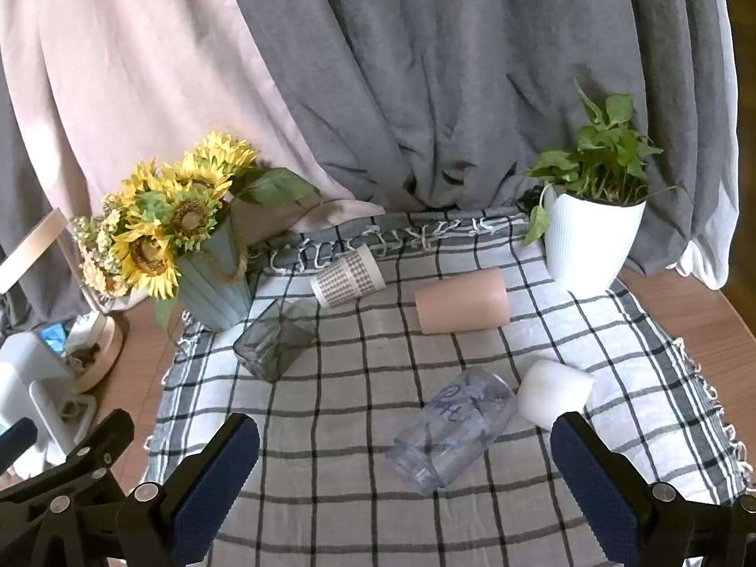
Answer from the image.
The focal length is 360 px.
The estimated depth of the checked cloth near (x=329, y=566) from the camera is 265mm.
The depth of the patterned paper cup near (x=355, y=276) is 478mm.
To fit around the patterned paper cup near (x=355, y=276), the fingers should spread 58mm.
